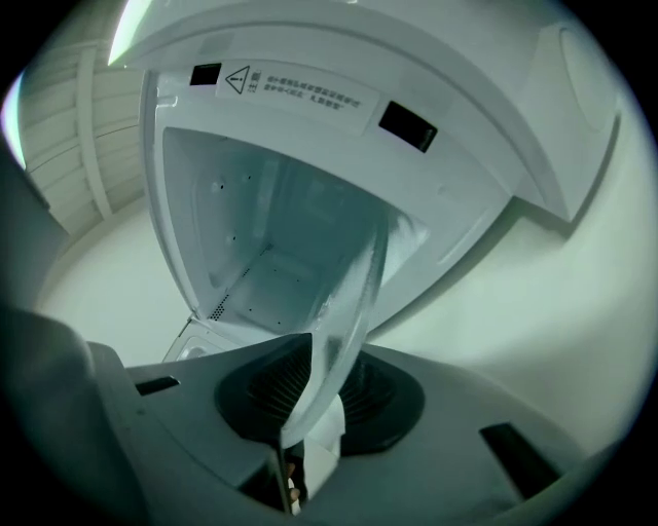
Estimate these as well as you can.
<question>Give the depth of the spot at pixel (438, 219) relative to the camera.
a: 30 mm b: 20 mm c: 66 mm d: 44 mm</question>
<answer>c</answer>
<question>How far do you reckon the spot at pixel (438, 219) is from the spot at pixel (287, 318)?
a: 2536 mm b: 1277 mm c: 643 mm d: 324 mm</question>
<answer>d</answer>
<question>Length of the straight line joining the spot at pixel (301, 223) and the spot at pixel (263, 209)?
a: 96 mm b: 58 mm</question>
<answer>a</answer>
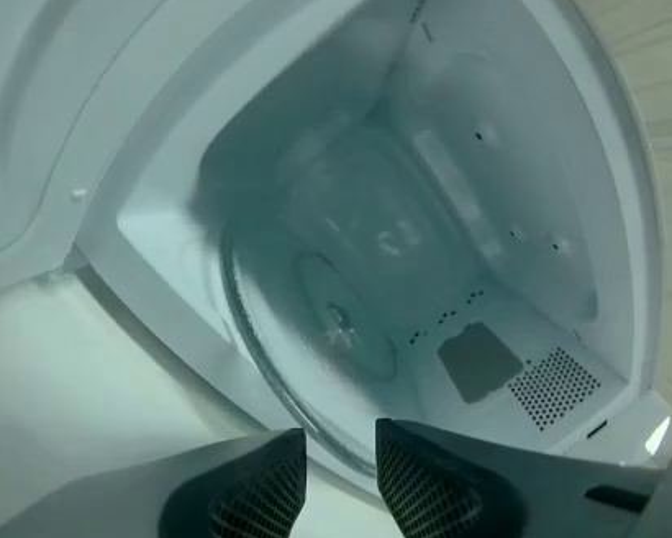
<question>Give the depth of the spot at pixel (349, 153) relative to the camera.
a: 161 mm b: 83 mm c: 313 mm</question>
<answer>c</answer>
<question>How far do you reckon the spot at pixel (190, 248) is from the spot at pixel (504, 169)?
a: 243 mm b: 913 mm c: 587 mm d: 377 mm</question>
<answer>a</answer>
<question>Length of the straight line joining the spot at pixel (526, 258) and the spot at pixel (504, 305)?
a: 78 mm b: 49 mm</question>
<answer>a</answer>
